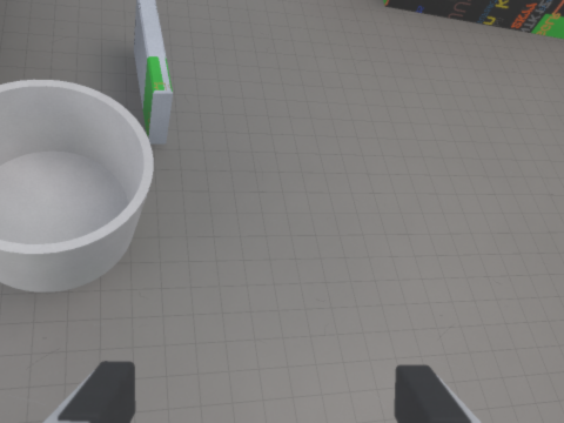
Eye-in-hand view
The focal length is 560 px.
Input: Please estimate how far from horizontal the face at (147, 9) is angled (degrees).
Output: 1
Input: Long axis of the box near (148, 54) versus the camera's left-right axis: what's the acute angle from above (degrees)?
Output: 76
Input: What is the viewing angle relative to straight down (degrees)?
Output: 36
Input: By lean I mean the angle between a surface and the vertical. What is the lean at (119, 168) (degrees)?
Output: 7
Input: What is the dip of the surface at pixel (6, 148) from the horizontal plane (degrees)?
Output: 83
